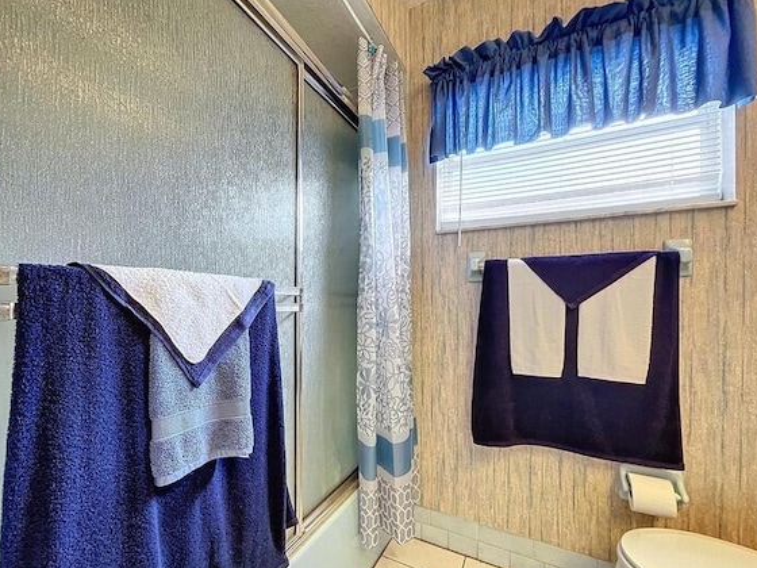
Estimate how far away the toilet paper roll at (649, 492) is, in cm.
114.5
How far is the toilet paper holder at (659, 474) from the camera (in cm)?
121.5
